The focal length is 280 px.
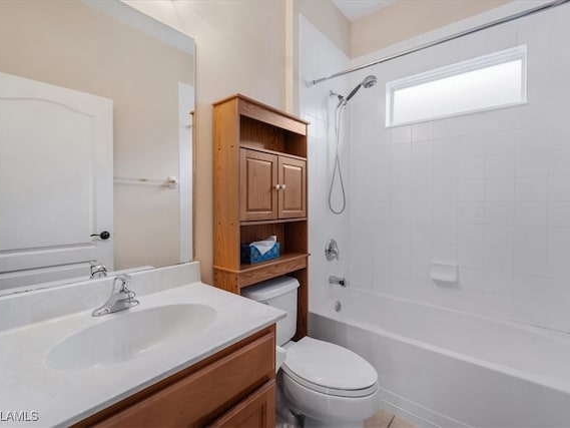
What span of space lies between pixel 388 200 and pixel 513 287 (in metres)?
1.02

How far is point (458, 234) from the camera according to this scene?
2.00 m

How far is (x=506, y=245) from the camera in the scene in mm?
1835

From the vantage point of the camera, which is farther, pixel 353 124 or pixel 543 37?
pixel 353 124

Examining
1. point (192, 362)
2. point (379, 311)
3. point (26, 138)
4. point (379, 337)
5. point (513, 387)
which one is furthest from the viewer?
point (379, 311)

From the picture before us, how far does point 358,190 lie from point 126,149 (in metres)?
1.90

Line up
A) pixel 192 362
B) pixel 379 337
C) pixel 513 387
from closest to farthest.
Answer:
pixel 192 362
pixel 513 387
pixel 379 337

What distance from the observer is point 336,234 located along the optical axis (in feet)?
7.60

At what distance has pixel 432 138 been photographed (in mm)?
2101

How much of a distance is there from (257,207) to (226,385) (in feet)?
2.66

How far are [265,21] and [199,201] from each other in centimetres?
120

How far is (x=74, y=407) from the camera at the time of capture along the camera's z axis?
0.52 meters

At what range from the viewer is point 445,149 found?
2.05 m

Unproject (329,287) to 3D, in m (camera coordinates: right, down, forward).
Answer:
(0.35, 0.58, 2.18)

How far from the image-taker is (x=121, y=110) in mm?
1097

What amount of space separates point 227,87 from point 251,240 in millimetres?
840

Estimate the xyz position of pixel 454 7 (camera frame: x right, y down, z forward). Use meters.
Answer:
(1.23, -1.50, 1.99)

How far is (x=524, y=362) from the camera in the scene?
1.63 metres

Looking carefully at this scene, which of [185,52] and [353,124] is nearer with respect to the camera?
[185,52]

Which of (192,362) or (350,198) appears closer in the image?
(192,362)

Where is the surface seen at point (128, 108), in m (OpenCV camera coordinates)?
(-0.62, -0.42, 1.12)

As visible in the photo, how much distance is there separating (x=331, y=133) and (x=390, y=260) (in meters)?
1.16

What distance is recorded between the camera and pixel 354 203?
2.52 meters
